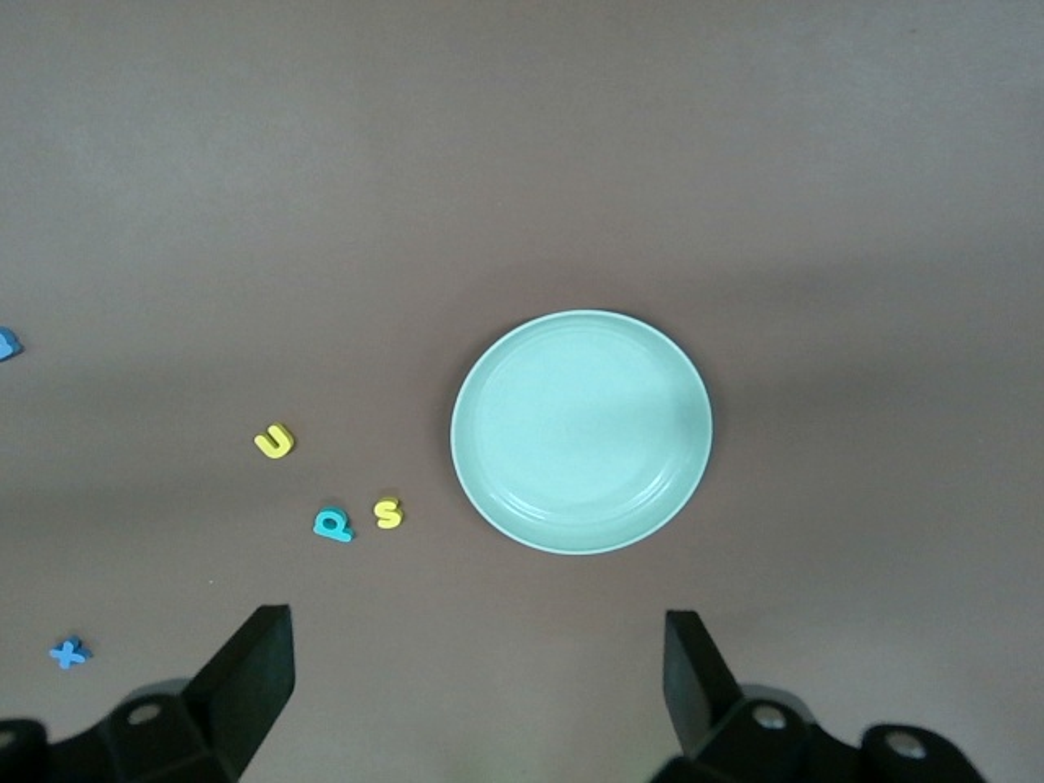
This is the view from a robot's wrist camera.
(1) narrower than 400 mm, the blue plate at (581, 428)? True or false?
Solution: true
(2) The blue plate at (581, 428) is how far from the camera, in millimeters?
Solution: Around 497 mm.
